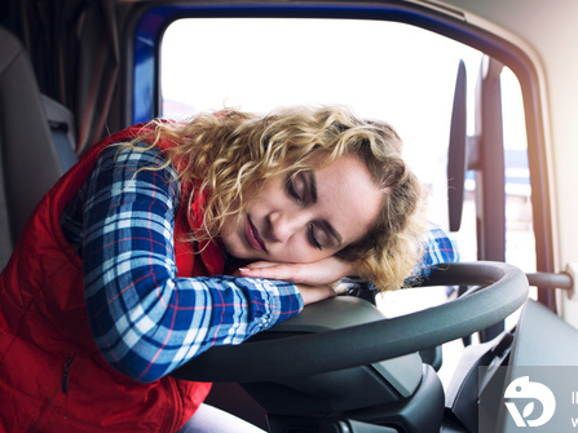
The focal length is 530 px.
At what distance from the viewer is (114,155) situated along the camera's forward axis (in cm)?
78

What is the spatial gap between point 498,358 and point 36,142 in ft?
3.94

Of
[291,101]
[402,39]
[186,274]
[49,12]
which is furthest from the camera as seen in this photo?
[49,12]

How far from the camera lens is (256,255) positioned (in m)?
0.88

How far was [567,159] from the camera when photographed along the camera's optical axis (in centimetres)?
132

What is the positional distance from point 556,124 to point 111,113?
1539 millimetres

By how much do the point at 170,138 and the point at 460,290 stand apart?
1.11 m

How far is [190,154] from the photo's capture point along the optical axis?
2.81ft

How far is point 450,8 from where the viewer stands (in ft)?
4.67

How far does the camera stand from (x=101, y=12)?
6.49 feet

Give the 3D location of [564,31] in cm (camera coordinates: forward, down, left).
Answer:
(131, -45, -67)

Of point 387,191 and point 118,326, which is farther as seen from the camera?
point 387,191

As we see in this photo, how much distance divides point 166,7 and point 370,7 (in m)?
0.80

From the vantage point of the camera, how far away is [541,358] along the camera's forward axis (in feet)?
3.27

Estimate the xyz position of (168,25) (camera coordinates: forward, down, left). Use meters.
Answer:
(2.06, -0.75, 0.47)

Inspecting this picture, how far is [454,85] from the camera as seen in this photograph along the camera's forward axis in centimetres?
146

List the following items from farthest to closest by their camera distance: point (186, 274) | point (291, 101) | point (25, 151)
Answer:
point (25, 151), point (291, 101), point (186, 274)

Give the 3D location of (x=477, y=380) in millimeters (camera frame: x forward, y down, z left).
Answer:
(990, 304, -349)

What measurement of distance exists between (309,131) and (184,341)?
1.35 ft

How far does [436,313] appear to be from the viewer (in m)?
0.56

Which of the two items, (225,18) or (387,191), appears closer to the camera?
(387,191)

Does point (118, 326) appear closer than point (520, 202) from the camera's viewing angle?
Yes

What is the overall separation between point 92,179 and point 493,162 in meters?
1.19
